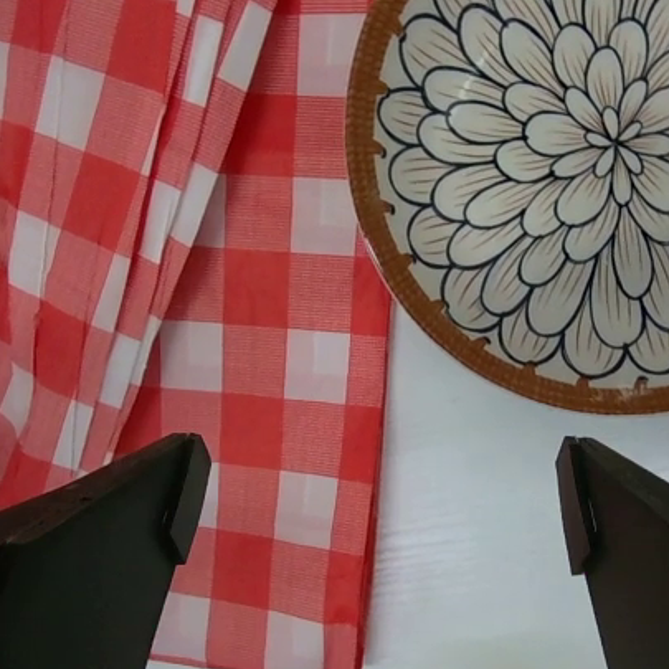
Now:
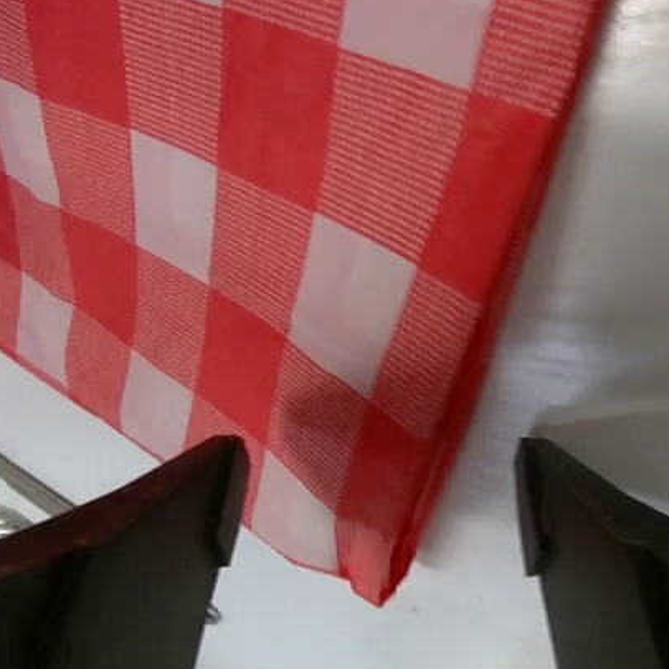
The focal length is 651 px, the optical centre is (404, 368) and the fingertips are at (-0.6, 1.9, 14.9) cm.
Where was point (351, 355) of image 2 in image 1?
[314, 531]
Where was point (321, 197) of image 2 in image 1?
[282, 462]
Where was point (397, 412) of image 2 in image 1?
[346, 548]
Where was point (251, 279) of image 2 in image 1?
[245, 515]
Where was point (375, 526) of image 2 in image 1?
[346, 620]
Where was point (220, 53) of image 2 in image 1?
[220, 412]
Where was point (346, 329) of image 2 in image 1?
[308, 519]
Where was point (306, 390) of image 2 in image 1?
[290, 561]
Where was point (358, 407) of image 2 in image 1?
[324, 556]
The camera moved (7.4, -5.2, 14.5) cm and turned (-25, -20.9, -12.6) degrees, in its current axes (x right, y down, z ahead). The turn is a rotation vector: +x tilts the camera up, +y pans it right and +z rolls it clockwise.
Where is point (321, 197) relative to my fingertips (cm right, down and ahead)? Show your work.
Same point in image 1: (282, 462)
Lens distortion: small
With the camera's turn undone = (282, 462) rotated by (25, 20.9, 12.6) degrees = (539, 168)
Shift in x = 539 - 321 = 218 px
Pixels from centre = 539 - 404 = 135 px
Depth = (focal length × move right - pixels from centre × move ahead) / shift = (651 × 7.4 - 135 × 14.5) / 218 = (4817.4 - 1957.5) / 218 = 2859.9 / 218 = 13.1 cm
Right of the camera = (x - centre x) × depth / focal length = (321 - 404) × 13.1 / 651 = -1.7 cm
Down from the camera = (y - centre y) × depth / focal length = (197 - 368) × 13.1 / 651 = -3.4 cm
From the fingertips = (right, down, depth) - fingertips = (-1.7, -3.4, 13.1) - (-0.6, 1.9, 14.9) = (-1.1, -5.3, -1.8) cm
Between the fingers? no
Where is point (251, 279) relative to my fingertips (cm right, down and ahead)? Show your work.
Same point in image 1: (245, 515)
Lens distortion: small
With the camera's turn undone = (245, 515) rotated by (25, 20.9, 12.6) degrees = (492, 214)
Shift in x = 492 - 251 = 241 px
Pixels from centre = 492 - 404 = 88 px
Depth = (focal length × move right - pixels from centre × move ahead) / shift = (651 × 7.4 - 88 × 14.5) / 241 = (4817.4 - 1276) / 241 = 3541.4 / 241 = 14.7 cm
Right of the camera = (x - centre x) × depth / focal length = (251 - 404) × 14.7 / 651 = -3.5 cm
Down from the camera = (y - centre y) × depth / focal length = (279 - 368) × 14.7 / 651 = -2.0 cm
From the fingertips = (right, down, depth) - fingertips = (-3.5, -2.0, 14.7) - (-0.6, 1.9, 14.9) = (-2.9, -3.9, -0.2) cm
Between the fingers? no
